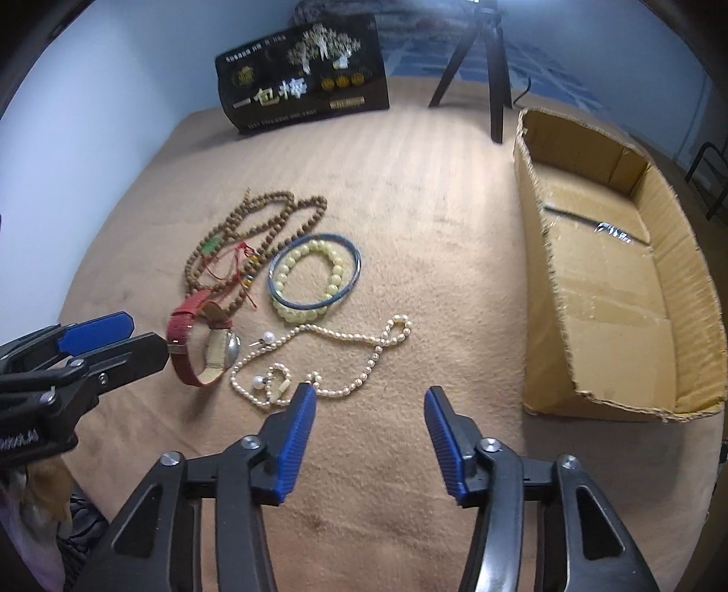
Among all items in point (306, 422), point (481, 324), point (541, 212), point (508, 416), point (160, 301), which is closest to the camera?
point (306, 422)

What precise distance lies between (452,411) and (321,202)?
0.205 metres

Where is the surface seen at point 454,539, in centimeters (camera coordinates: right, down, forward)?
(5.1, 12.9, 11.8)

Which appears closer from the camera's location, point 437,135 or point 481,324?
point 481,324

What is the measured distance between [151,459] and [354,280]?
22.8 centimetres

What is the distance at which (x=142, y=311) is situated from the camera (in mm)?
225

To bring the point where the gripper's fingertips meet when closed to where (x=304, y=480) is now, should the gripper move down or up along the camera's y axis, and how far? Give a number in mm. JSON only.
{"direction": "down", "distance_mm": 63}

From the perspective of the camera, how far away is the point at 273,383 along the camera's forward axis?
0.174 meters

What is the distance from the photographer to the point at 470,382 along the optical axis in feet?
0.512

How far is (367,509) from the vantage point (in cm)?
13.4

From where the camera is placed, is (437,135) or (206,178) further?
(206,178)

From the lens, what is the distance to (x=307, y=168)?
0.267 metres

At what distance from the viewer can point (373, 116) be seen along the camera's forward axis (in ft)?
1.002

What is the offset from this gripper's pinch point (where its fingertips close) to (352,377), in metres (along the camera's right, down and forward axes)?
(-0.010, 0.001, 0.040)

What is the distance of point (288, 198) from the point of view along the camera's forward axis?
9.39 inches

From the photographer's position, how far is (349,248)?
21.0cm

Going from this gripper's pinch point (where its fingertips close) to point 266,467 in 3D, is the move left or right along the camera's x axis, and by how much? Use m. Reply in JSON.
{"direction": "left", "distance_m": 0.030}

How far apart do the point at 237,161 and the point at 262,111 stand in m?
0.088

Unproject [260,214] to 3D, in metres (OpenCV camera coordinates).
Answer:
(-0.102, -0.099, 0.247)

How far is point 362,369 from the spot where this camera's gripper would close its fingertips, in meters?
0.041

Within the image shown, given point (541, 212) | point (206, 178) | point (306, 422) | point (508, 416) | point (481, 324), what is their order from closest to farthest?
1. point (306, 422)
2. point (541, 212)
3. point (508, 416)
4. point (481, 324)
5. point (206, 178)

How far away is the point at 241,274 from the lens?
21.2cm

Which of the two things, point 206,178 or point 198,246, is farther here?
point 206,178

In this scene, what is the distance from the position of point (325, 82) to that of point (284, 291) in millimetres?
300

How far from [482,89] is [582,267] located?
0.387 meters

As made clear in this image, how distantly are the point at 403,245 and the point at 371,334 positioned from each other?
0.242ft

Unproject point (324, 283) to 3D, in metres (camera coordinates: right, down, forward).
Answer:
(-0.030, -0.024, 0.201)
